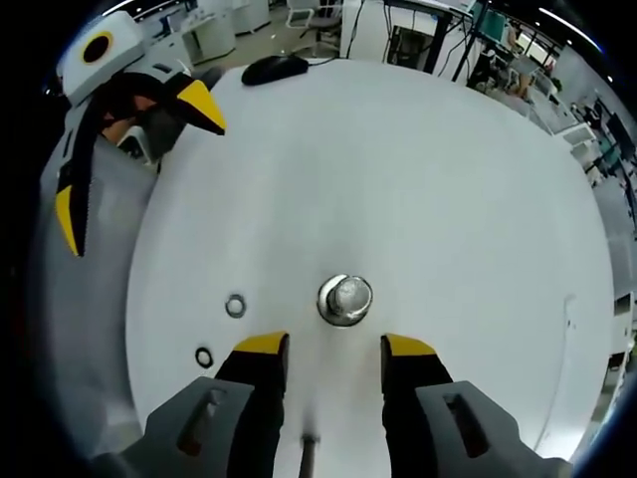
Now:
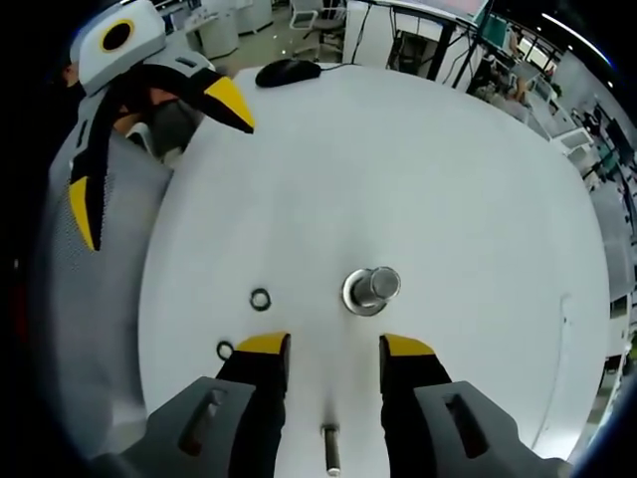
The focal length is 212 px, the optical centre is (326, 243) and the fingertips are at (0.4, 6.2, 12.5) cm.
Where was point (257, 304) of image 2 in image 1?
[233, 310]
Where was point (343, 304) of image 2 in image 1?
[319, 313]
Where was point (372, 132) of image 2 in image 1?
[361, 127]
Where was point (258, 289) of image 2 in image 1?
[234, 295]
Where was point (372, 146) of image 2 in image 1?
[360, 142]
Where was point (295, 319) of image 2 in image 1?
[272, 326]
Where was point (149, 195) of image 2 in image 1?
[135, 200]
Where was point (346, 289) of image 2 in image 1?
[323, 297]
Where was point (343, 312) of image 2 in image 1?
[320, 320]
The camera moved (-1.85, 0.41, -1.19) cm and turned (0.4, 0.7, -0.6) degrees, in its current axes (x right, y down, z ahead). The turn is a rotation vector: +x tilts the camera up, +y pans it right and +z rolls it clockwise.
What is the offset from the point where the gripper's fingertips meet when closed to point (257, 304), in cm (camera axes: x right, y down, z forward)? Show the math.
Match in image 1: (233, 310)
Lens distortion: too large to triangulate
Estimated depth ≈ 16.0 cm
Right of the camera ≈ -5.5 cm
Down from the camera ≈ 4.9 cm
Offset = (right, down, depth) - fingertips = (-5.5, 4.9, 16.0) - (0.4, 6.2, 12.5) = (-5.9, -1.3, 3.5) cm
Between the fingers? no
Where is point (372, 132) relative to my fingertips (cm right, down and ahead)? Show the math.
Match in image 1: (361, 127)
Lens distortion: too large to triangulate
Estimated depth ≈ 22.6 cm
Right of the camera ≈ 5.6 cm
Down from the camera ≈ -13.3 cm
Offset = (right, down, depth) - fingertips = (5.6, -13.3, 22.6) - (0.4, 6.2, 12.5) = (5.2, -19.5, 10.1) cm
Between the fingers? no
